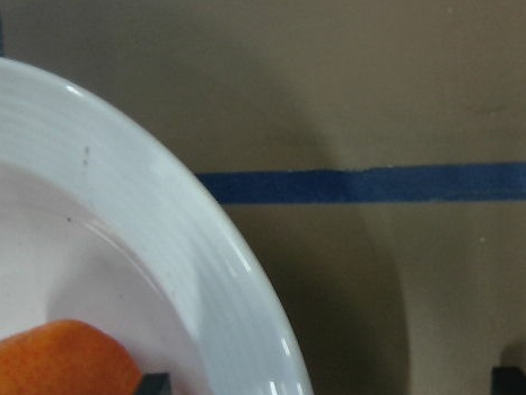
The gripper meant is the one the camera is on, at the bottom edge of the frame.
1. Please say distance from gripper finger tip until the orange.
3.0 inches
